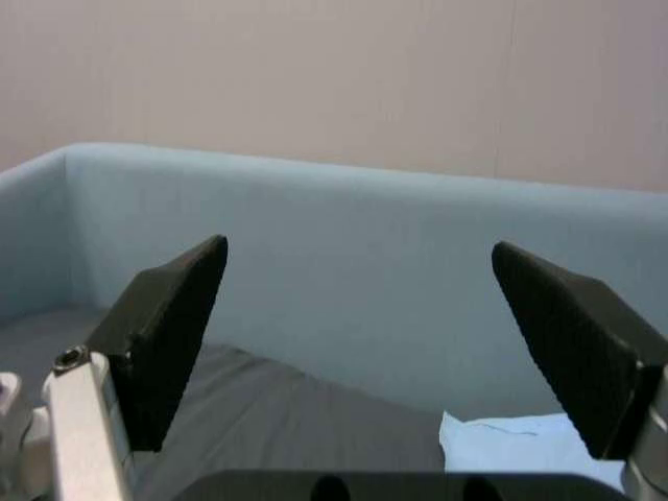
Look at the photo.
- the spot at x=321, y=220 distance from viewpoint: 44.8 cm
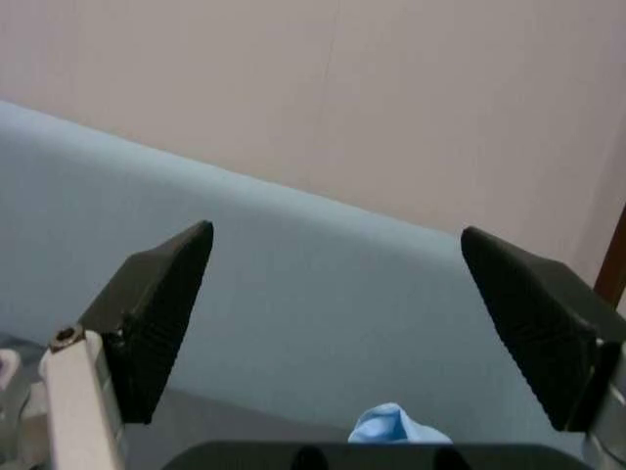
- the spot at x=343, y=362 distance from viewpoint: 72.0 cm
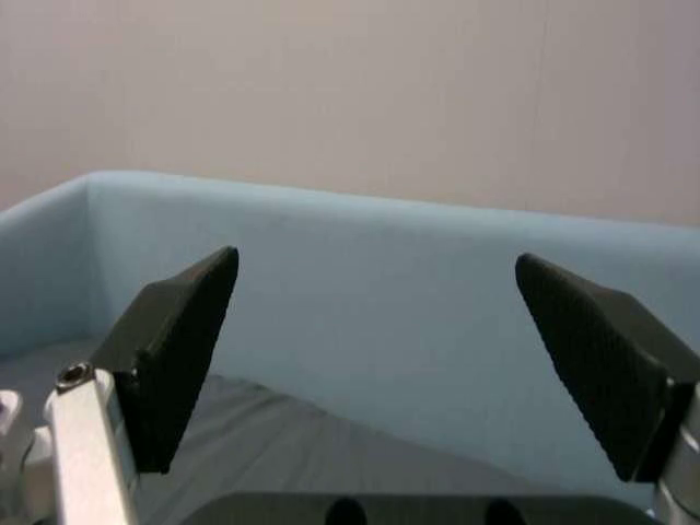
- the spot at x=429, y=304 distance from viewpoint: 43.2 cm
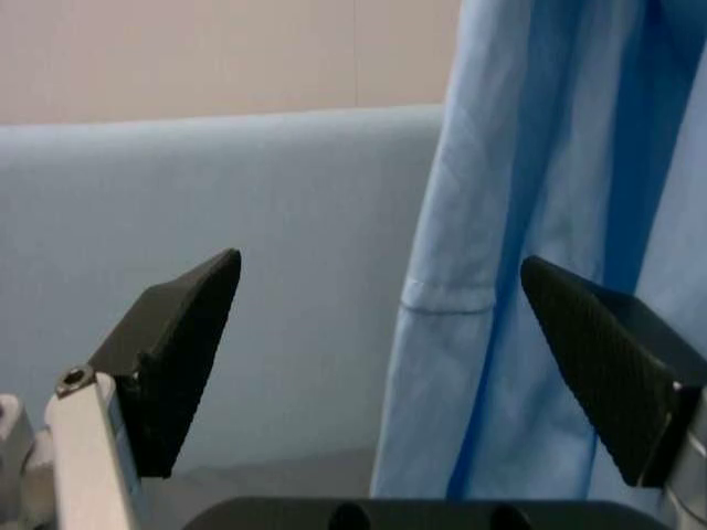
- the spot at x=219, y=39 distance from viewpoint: 55.6 cm
